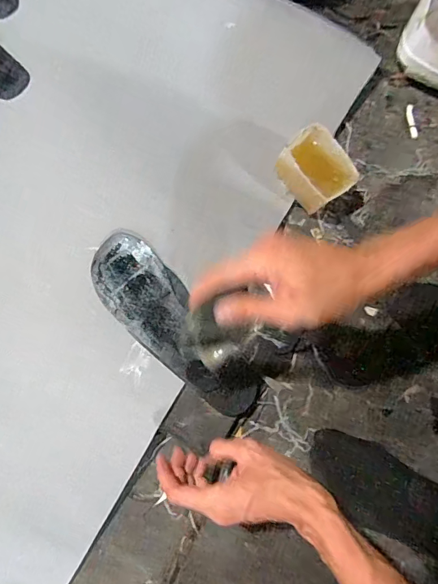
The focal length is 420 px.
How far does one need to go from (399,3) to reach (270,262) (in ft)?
2.14

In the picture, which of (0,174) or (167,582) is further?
(0,174)

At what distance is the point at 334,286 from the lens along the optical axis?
37.4 cm

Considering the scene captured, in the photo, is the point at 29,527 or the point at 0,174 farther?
the point at 0,174

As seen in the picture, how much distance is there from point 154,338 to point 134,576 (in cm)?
29.0

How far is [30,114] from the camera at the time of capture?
635mm

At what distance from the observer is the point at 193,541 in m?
0.50

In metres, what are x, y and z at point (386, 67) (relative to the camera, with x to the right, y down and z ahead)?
(0.250, -0.339, 0.714)

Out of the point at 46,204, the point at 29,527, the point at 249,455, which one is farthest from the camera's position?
the point at 46,204

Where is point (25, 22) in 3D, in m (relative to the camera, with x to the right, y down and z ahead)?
(-0.308, -0.420, 0.675)

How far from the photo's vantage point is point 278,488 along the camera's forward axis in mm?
403

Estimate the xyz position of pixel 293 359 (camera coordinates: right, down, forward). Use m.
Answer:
(0.094, 0.090, 0.556)

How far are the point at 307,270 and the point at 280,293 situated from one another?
29 mm

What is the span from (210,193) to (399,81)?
0.36 metres

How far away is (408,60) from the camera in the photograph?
2.308 ft

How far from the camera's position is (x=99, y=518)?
1.614ft

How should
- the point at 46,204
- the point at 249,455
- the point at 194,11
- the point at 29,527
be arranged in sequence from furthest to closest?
1. the point at 194,11
2. the point at 46,204
3. the point at 29,527
4. the point at 249,455

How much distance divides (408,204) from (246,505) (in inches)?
18.77

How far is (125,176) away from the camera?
1.927 ft

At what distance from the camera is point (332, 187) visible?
24.09 inches

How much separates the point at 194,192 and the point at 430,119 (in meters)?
0.39

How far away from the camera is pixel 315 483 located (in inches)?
15.91

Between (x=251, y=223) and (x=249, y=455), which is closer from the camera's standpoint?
(x=249, y=455)
